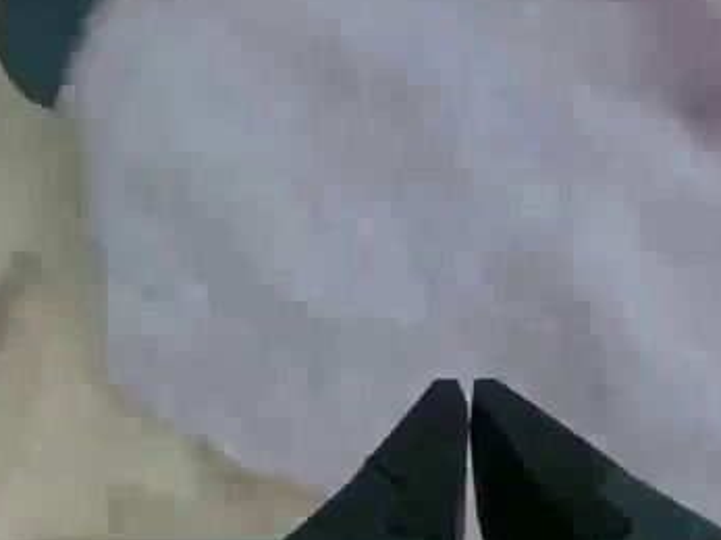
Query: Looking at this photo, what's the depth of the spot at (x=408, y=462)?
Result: approx. 73 millimeters
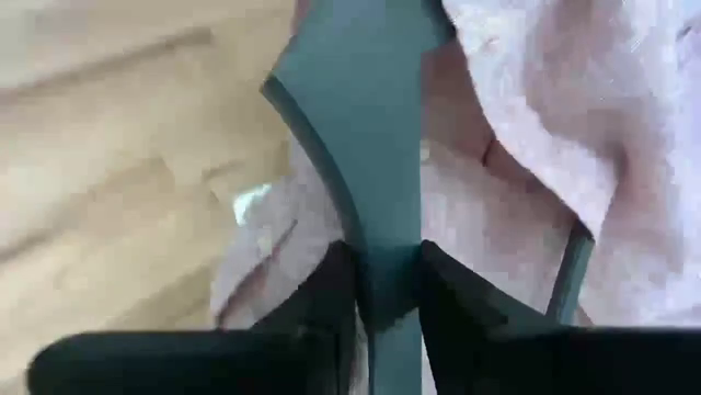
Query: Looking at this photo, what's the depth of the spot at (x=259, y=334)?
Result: approx. 35 millimeters
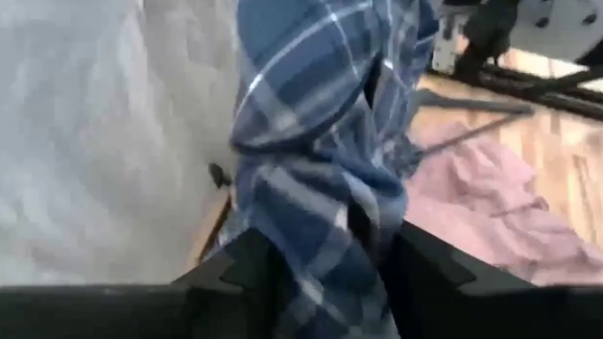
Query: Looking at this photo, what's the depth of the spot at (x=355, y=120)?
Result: approx. 86 millimeters
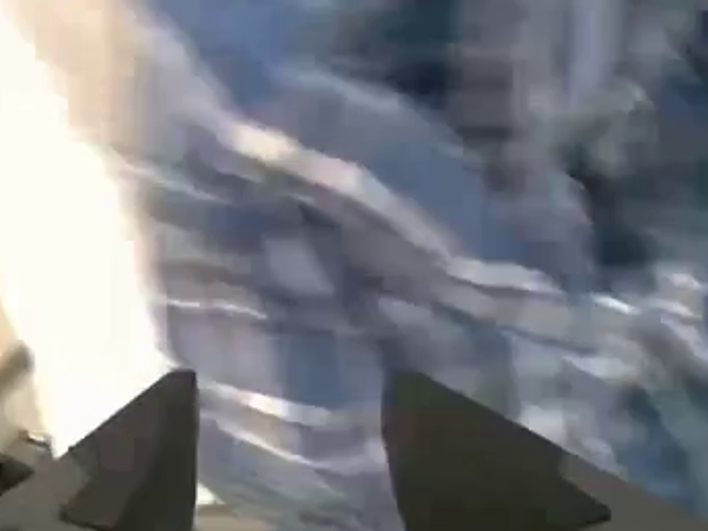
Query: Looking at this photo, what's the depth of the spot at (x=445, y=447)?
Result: approx. 84 millimeters
